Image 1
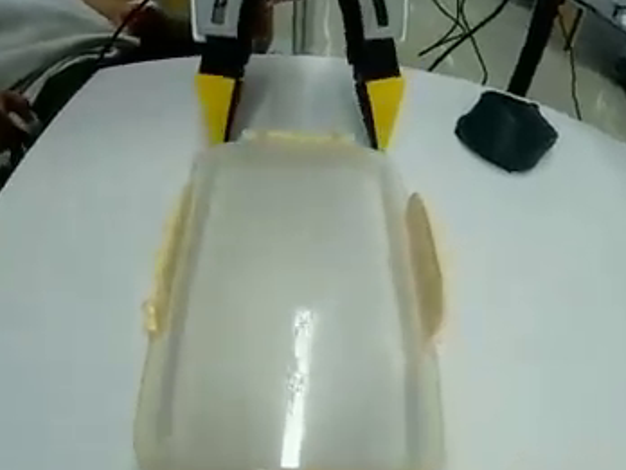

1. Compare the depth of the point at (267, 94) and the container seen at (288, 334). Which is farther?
point at (267, 94)
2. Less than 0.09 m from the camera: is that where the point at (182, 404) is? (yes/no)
no
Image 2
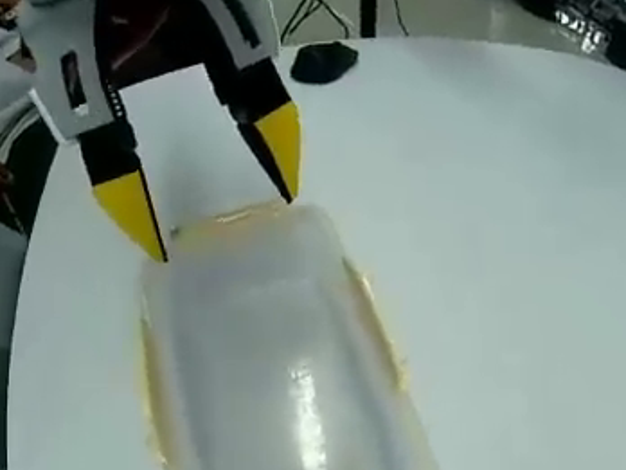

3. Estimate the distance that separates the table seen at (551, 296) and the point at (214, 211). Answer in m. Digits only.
0.283
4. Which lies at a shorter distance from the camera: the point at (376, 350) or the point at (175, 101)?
point at (376, 350)
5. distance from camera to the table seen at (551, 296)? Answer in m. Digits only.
0.255
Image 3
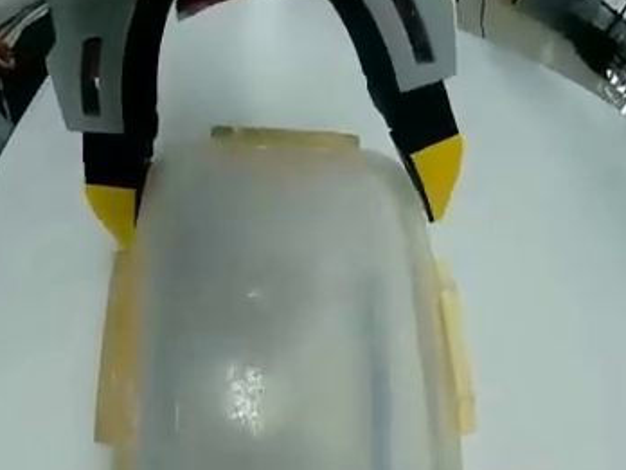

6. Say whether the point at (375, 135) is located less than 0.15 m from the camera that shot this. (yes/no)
no
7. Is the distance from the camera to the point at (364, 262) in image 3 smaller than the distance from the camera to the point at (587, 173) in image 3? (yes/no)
yes
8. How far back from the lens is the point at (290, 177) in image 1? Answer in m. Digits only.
0.203
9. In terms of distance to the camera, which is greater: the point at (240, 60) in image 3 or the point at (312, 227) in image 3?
point at (240, 60) in image 3
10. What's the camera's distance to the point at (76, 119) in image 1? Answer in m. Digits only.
0.247
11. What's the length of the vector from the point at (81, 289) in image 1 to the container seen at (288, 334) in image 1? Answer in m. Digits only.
0.100
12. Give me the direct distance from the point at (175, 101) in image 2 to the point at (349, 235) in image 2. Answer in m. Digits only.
0.296
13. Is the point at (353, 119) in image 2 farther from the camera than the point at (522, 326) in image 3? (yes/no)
yes
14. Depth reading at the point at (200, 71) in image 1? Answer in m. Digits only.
0.190
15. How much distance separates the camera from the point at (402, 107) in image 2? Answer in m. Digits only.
0.404
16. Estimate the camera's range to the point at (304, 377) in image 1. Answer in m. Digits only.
0.135
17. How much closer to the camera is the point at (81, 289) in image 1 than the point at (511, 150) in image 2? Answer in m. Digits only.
0.210
